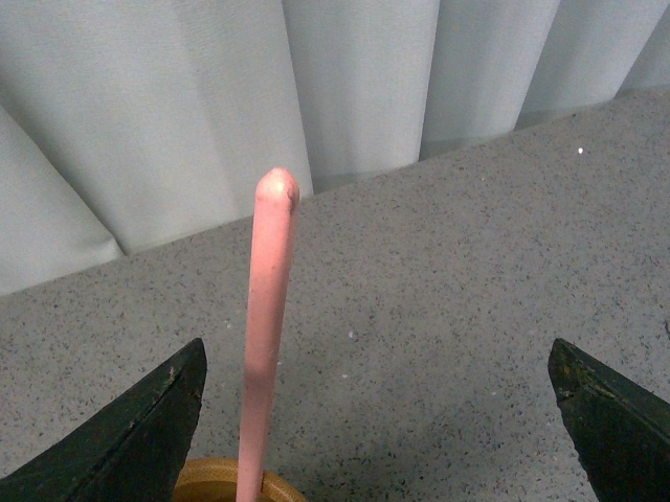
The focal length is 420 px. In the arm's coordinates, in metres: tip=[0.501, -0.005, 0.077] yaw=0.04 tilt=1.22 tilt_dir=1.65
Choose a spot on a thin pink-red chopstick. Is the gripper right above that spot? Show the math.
Thin pink-red chopstick: at (266, 335)
Spot straight below the gripper: (377, 491)
Gap right in the image ≈ -0.022 m
Gap up in the image ≈ -0.002 m
Image right, in the arm's axes = (cos(yaw), sin(yaw)) = (cos(0.04), sin(0.04)) = (0.999, 0.040)
Image up, in the arm's axes = (-sin(yaw), cos(yaw)) = (-0.040, 0.999)
Move = gap right × image right + gap up × image up = -0.022 × (0.999, 0.040) + (-0.002) × (-0.040, 0.999) = (-0.022, -0.003) m
Goal = tip + move = (0.501, -0.005) + (-0.022, -0.003) = (0.479, -0.008) m
Length of the move = √((-0.022)² + (-0.003)²) = 0.022 m
Lined up (within 0.02 m)? 0.022 ≥ 0.02, so no
